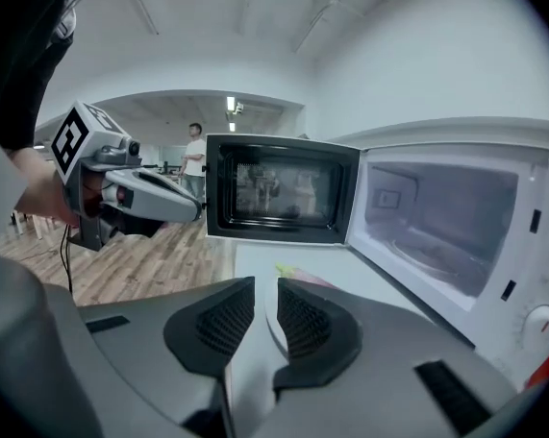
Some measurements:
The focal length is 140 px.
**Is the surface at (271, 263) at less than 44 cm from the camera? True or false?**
true

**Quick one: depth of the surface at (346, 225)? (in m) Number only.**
0.346

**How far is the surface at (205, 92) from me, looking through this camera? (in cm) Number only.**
173.9

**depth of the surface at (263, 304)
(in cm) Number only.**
19.1

